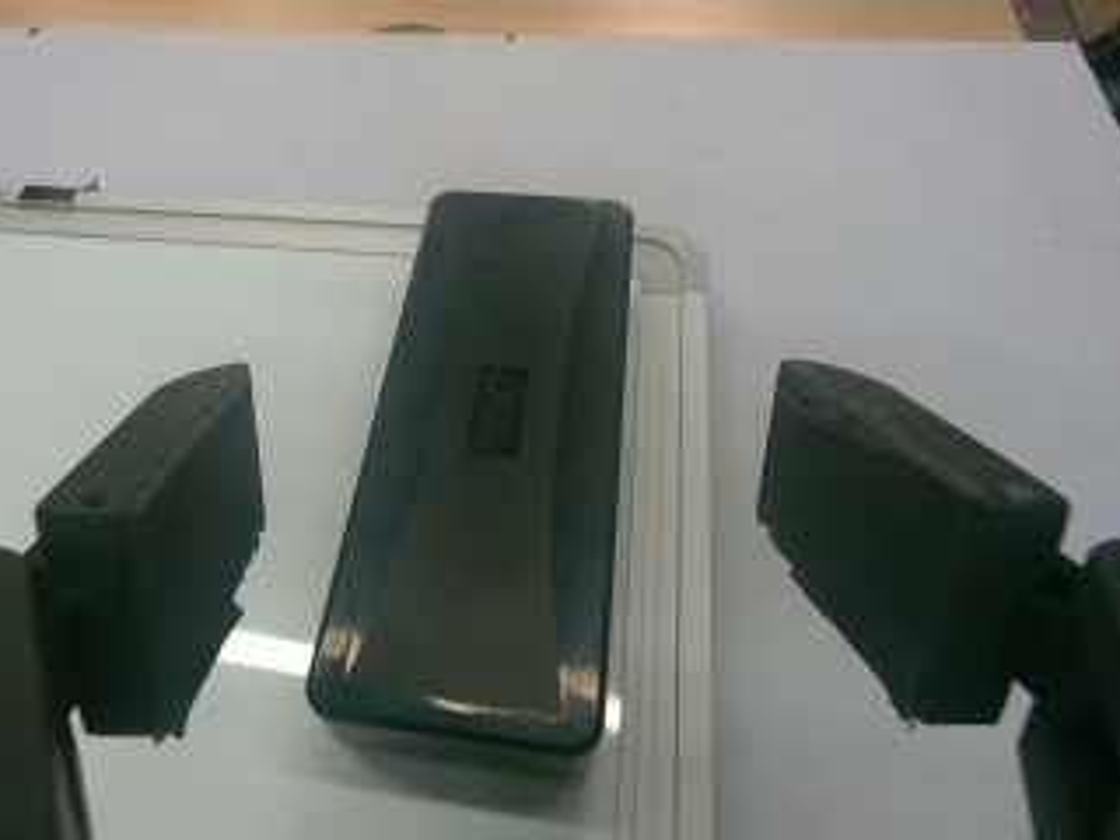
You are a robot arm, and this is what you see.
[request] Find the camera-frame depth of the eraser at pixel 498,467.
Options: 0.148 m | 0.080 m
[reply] 0.148 m
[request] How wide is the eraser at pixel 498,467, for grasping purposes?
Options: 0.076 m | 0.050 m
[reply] 0.050 m
